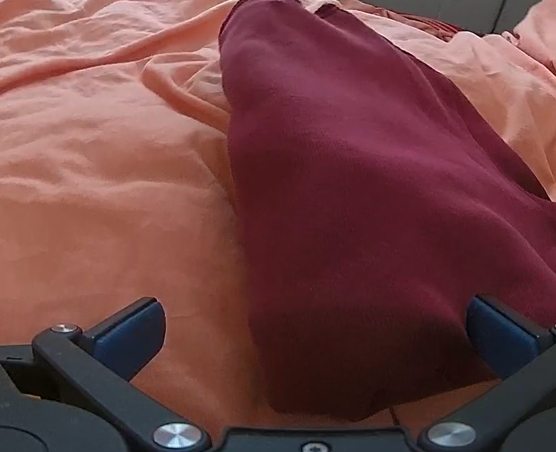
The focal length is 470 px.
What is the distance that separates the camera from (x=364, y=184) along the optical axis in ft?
0.534

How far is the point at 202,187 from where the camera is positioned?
0.736 ft

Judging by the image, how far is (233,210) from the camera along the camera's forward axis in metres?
0.222

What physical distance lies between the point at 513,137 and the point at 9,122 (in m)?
0.401

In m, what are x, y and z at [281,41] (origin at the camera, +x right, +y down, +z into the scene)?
(0.001, -0.095, 0.231)

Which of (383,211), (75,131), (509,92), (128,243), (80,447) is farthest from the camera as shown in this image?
(509,92)

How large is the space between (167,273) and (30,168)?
93mm

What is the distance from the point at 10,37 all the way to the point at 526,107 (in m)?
0.512

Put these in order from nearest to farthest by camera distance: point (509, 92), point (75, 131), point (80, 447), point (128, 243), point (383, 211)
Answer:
point (80, 447)
point (383, 211)
point (128, 243)
point (75, 131)
point (509, 92)

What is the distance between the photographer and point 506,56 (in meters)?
0.614

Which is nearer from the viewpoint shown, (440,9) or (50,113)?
(50,113)

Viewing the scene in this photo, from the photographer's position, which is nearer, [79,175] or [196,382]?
[196,382]

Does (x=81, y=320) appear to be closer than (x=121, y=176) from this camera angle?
Yes

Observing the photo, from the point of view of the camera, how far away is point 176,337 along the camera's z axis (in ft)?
0.581

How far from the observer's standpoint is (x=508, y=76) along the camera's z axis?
0.446 m

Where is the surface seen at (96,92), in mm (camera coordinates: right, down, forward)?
(-136, -95, 320)

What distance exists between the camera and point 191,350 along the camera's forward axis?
0.578 ft

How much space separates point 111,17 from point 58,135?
27.1 centimetres

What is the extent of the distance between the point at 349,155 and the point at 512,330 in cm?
8.7

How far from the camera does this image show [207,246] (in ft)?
0.666

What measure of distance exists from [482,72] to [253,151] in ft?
1.225

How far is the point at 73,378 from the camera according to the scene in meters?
0.079

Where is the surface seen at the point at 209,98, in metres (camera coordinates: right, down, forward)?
(-0.046, -0.084, 0.303)
